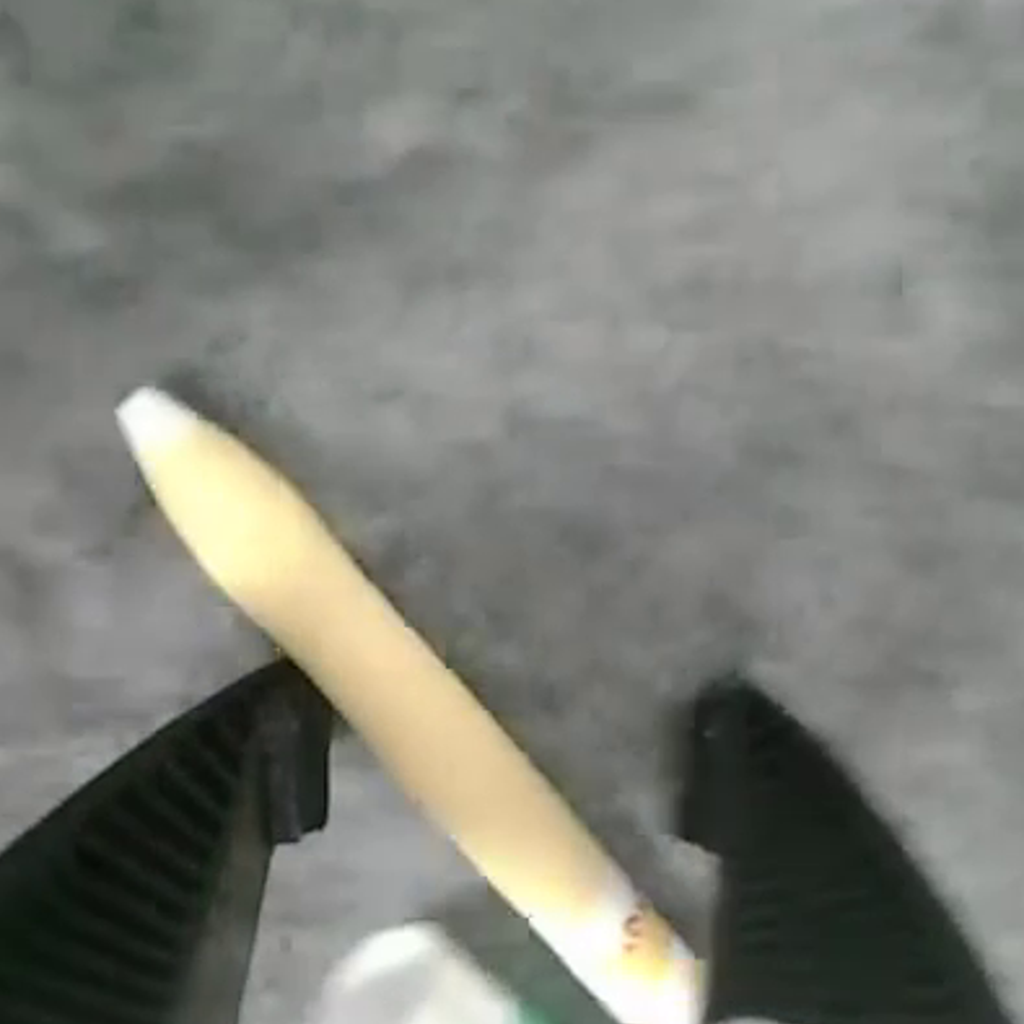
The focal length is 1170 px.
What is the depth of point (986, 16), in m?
0.094
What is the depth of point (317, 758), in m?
0.116
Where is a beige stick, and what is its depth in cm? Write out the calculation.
Pixel: (356, 633)
Edges: (380, 758), (462, 683)
Span in the image = √((462 - 380)² + (758 - 683)²) = 111 px
Physical span ≈ 1.1 cm
Depth = focal length × physical span / span in the image = 1170 × 1.1 / 111 = 11.6 cm
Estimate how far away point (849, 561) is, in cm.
11.2
